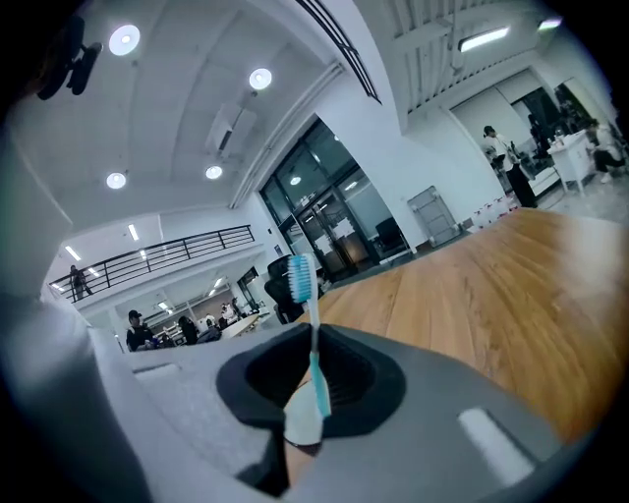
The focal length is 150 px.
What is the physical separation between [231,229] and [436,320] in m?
6.413

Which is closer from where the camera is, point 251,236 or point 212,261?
point 212,261

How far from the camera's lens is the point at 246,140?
4.195 meters

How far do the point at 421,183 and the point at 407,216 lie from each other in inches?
30.28

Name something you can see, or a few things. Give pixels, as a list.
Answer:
- toothbrush (315, 347)

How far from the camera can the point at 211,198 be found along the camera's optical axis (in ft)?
17.391

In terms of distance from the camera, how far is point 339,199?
3.963 metres

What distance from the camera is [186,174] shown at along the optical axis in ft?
13.310

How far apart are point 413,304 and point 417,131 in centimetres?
372.6

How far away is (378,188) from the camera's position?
122.18 inches

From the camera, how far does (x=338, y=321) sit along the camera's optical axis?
0.437 metres

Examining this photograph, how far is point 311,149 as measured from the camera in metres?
4.034

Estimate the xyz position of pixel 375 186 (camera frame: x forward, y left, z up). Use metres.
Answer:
(3.129, -1.398, 1.485)

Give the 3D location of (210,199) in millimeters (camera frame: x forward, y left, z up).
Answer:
(5268, 4370, 2109)

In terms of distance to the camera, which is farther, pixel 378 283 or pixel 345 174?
pixel 345 174

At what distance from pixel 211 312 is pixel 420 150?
32.710 feet

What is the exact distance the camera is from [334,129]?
10.494ft

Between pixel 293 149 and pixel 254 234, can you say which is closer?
pixel 293 149
